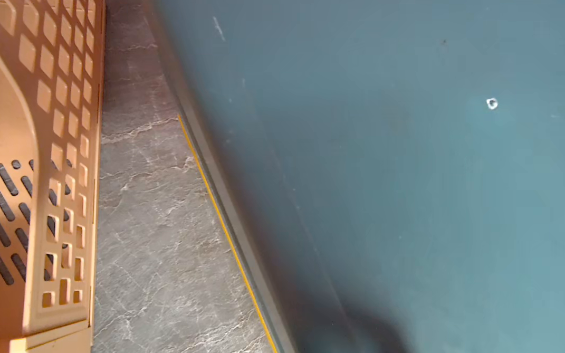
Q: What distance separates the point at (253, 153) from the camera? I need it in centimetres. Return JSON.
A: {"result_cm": 9.2}
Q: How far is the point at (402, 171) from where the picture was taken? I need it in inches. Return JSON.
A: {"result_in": 4.2}
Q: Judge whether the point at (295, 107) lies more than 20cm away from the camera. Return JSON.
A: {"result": false}
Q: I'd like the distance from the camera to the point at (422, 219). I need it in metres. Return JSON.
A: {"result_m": 0.104}
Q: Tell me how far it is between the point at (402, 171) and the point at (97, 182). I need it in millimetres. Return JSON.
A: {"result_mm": 270}
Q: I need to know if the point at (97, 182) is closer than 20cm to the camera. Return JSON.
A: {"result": false}
